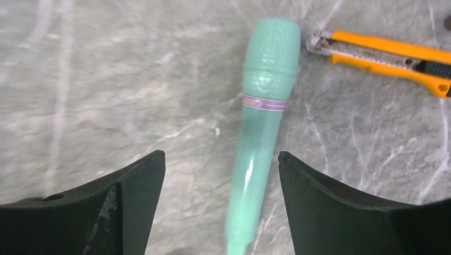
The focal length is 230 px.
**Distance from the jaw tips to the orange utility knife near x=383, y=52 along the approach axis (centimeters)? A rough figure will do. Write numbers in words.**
ten centimetres

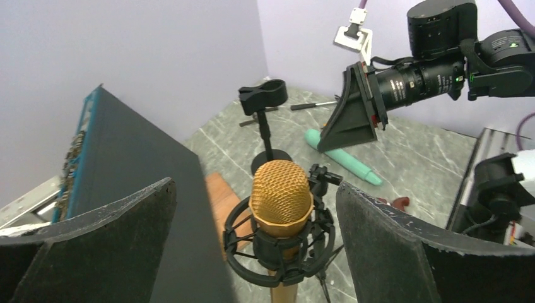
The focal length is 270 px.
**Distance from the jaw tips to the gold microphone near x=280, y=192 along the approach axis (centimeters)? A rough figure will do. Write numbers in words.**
two centimetres

